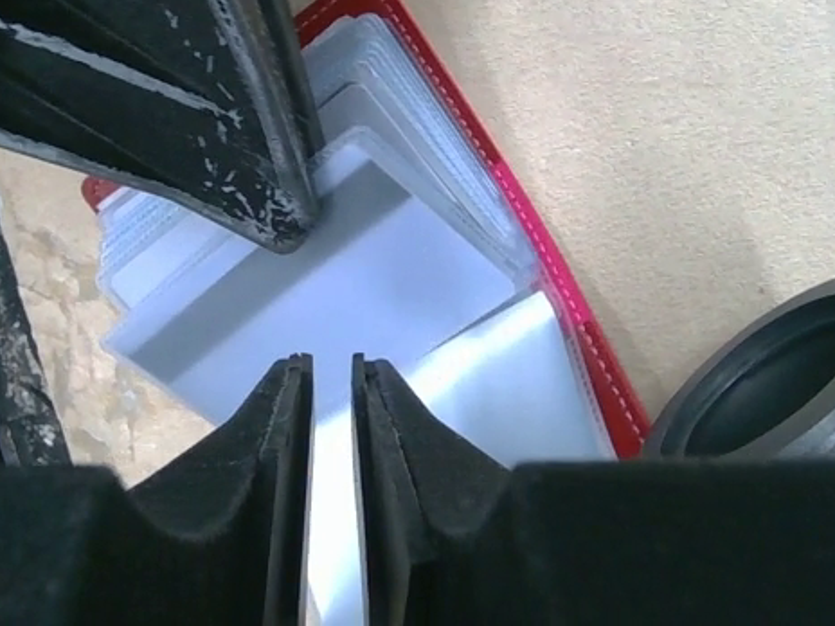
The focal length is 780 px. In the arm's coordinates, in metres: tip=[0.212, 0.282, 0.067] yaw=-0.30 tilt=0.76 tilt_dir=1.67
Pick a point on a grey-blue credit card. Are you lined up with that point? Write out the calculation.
Grey-blue credit card: at (359, 267)
Spot straight below the gripper: (410, 331)
Offset right in the picture ≈ -0.005 m
Offset up in the picture ≈ 0.020 m
Picture right, in the arm's axes = (cos(yaw), sin(yaw)) = (cos(-0.30), sin(-0.30)) = (0.955, -0.296)
Picture up, in the arm's axes = (-sin(yaw), cos(yaw)) = (0.296, 0.955)
Move = offset right · picture right + offset up · picture up = -0.005 · (0.955, -0.296) + 0.020 · (0.296, 0.955) = (0.001, 0.021) m
Goal = tip + move = (0.212, 0.282) + (0.001, 0.021) = (0.213, 0.303) m
Length of the move = √(0.001² + 0.021²) = 0.021 m
Lined up (within 0.02 m)? 0.021 ≥ 0.02, so no
